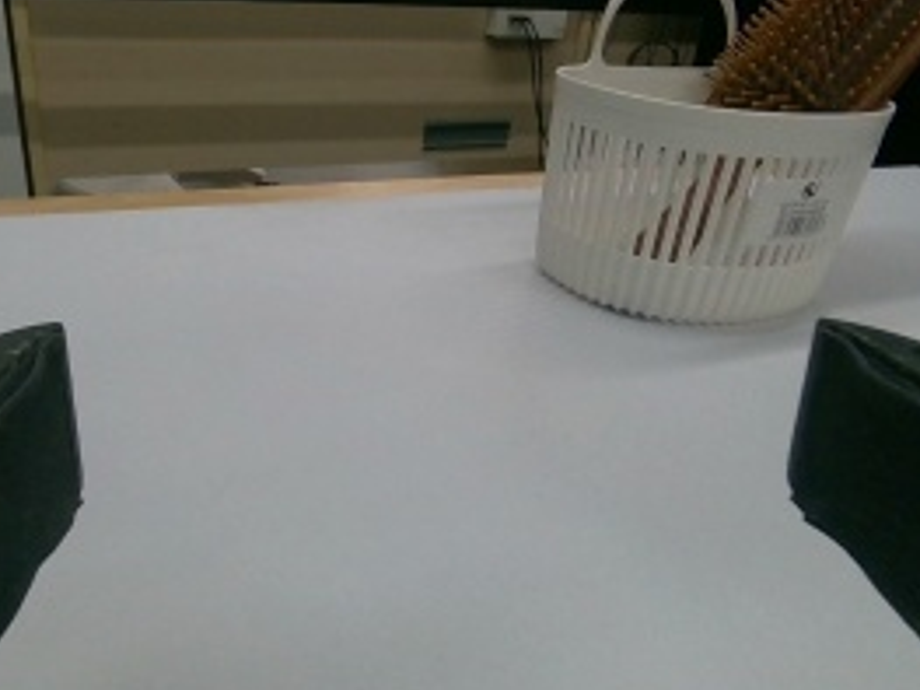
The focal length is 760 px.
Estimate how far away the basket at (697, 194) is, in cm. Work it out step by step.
Physical span ≈ 14.3 cm
Edge pixels: (556, 92), (846, 215)
Apparent span = √((846 − 556)² + (215 − 92)²) = 315 px
Distance from the camera = focal length × physical span ÷ apparent span = 760 × 14.3 ÷ 315 = 34.5 cm
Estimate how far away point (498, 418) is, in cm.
27.9
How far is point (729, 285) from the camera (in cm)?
34.4
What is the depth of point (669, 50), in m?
1.673
